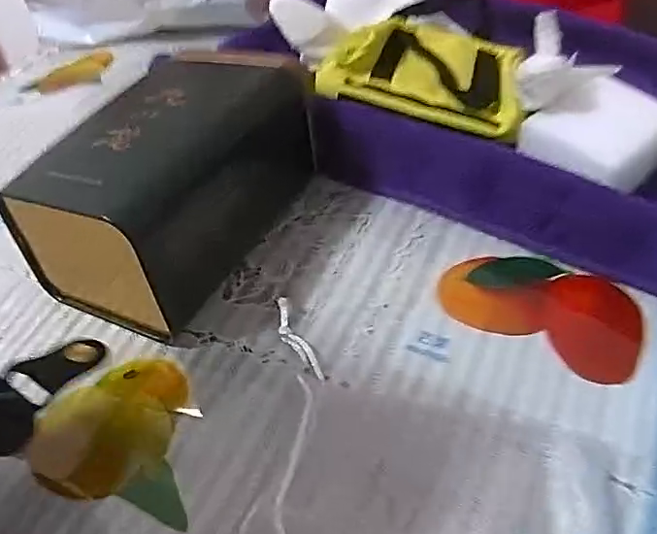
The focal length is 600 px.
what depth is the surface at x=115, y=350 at roughly 222 mm
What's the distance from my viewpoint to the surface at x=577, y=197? roughly 219 mm
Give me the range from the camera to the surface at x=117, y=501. roughly 172 mm
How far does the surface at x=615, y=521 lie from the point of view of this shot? roughly 156 mm
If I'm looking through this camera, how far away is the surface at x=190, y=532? roughly 164 mm
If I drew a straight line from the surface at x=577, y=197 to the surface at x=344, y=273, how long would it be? roughly 98 mm
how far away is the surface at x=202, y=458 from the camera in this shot roughly 183 mm
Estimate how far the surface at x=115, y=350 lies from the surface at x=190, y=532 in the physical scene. roughly 86 mm
